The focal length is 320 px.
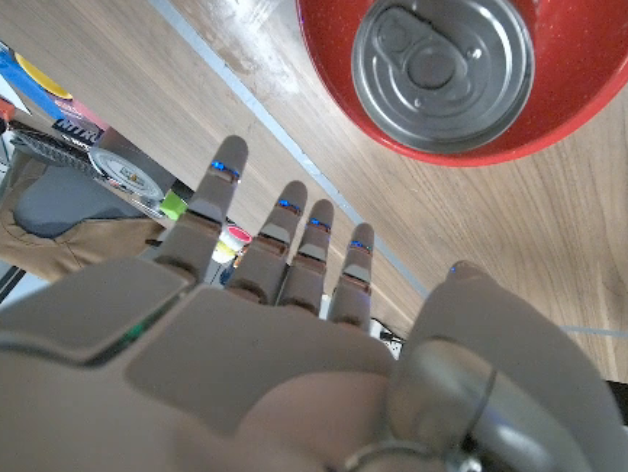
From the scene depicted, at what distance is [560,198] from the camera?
0.256 m

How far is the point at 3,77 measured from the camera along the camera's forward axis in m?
0.751

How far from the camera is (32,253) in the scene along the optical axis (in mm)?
1359

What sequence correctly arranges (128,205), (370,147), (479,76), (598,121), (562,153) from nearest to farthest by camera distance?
(479,76), (598,121), (562,153), (370,147), (128,205)

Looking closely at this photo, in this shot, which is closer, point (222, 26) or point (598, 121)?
point (598, 121)

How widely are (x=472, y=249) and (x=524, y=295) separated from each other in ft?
0.399

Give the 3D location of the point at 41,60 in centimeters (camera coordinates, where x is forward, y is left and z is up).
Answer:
(41.7, 31.0, 18.8)

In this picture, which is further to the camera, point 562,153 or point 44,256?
point 44,256

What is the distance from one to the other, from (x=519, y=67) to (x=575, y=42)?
83 millimetres

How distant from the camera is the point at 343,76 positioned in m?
0.196

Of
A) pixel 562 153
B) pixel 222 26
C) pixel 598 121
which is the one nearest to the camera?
pixel 598 121

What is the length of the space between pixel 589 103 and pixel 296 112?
9.09 inches

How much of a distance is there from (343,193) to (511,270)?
9.00 inches

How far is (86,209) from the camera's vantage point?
1.397 m

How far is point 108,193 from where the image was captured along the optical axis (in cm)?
142.7

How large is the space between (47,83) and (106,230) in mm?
967

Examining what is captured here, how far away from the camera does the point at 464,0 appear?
3.89 inches

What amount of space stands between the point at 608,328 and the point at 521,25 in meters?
0.478

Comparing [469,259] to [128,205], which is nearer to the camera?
[469,259]

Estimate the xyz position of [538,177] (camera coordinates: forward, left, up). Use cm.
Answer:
(24.9, -19.1, 4.6)

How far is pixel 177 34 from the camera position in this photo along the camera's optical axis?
0.963 feet

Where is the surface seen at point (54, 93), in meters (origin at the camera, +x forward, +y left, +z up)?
(0.639, 0.453, 0.234)

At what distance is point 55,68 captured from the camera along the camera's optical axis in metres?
0.419
